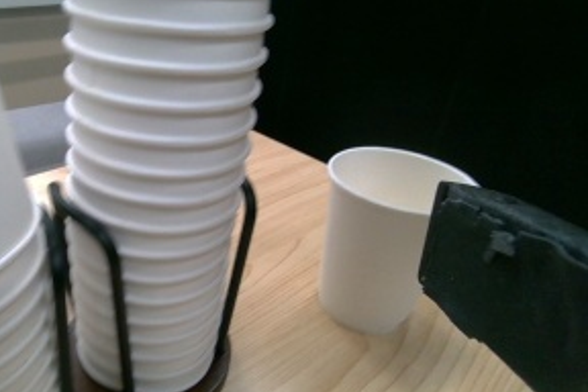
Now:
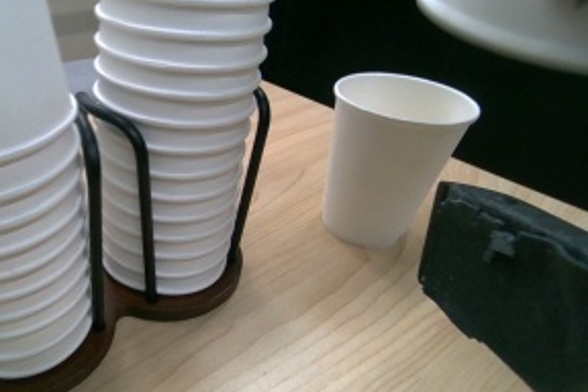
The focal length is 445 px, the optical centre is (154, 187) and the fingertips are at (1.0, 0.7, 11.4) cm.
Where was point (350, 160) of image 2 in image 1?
[345, 244]
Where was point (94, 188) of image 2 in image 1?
[60, 300]
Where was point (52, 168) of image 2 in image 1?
[14, 288]
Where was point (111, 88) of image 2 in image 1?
[84, 165]
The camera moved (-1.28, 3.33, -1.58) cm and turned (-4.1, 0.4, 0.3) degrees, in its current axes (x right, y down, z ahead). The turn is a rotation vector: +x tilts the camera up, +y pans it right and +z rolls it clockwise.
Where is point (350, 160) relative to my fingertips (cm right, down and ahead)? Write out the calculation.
In image 1: (345, 244)
Lens distortion: small
Without the rotation = (345, 244) rotated by (4.1, -0.4, -0.3) degrees = (340, 211)
Shift in y = 211 - 160 = 51 px
Pixels from centre = 211 - 187 = 24 px
Depth = (focal length · move down - pixels from centre · move ahead) / shift = (445 · 3.33 - 24 · (-1.58)) / 51 = (1481.85 - (-37.92)) / 51 = 1519.77 / 51 = 29.8 cm
Right of the camera = (x - centre x) · depth / focal length = (350 - 154) · 29.8 / 445 = 13.1 cm
Down from the camera = (y - centre y) · depth / focal length = (160 - 187) · 29.8 / 445 = -1.8 cm
From the fingertips = (right, down, depth) - fingertips = (13.1, -1.8, 29.8) - (1.0, 0.7, 11.4) = (12.1, -2.5, 18.4) cm
Between the fingers? no
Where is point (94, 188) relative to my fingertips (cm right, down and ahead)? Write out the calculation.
In image 1: (60, 300)
Lens distortion: small
Without the rotation = (60, 300) rotated by (4.1, -0.4, -0.3) degrees = (59, 267)
Shift in y = 267 - 188 = 79 px
Pixels from centre = 267 - 187 = 80 px
Depth = (focal length · move down - pixels from centre · move ahead) / shift = (445 · 3.33 - 80 · (-1.58)) / 79 = (1481.85 - (-126.4)) / 79 = 1608.25 / 79 = 20.4 cm
Right of the camera = (x - centre x) · depth / focal length = (94 - 154) · 20.4 / 445 = -2.8 cm
Down from the camera = (y - centre y) · depth / focal length = (188 - 187) · 20.4 / 445 = 0.0 cm
From the fingertips = (right, down, depth) - fingertips = (-2.8, 0.0, 20.4) - (1.0, 0.7, 11.4) = (-3.8, -0.7, 9.0) cm
Between the fingers? no
